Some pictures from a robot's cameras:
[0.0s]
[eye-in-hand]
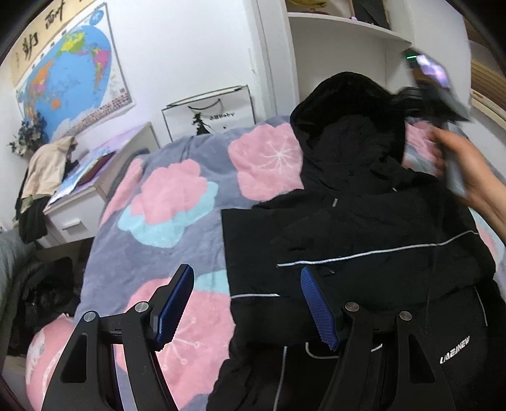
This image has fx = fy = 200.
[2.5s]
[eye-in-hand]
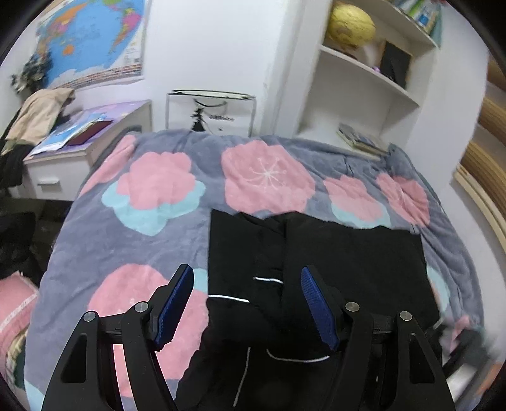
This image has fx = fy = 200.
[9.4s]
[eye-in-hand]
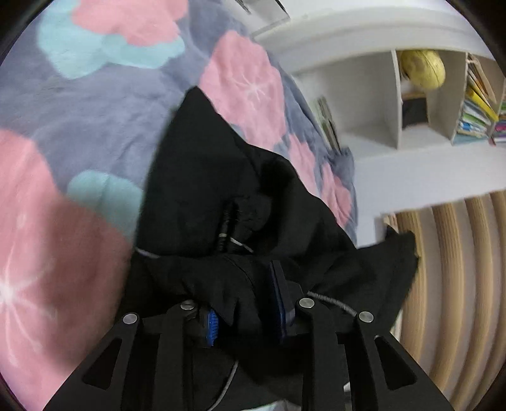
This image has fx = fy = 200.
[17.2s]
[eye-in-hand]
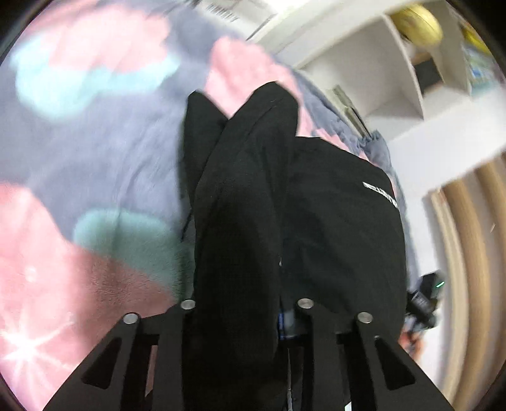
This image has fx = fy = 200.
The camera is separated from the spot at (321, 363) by 4.7 cm.
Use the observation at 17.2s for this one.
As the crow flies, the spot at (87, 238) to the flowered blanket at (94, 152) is 6.2 cm.
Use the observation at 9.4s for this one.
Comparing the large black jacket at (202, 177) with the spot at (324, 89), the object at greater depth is the spot at (324, 89).
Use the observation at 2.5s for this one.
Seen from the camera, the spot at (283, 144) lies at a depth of 63.0 cm.
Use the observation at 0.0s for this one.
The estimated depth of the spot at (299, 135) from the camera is 43.7 cm.
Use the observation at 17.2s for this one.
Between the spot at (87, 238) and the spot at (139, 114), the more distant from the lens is the spot at (139, 114).
